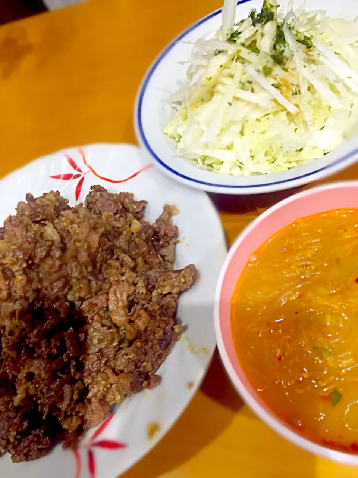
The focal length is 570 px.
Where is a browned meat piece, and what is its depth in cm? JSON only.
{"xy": [175, 281], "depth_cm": 37.6}
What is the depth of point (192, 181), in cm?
39.9
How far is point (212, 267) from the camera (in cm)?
37.7
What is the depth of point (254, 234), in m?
0.336
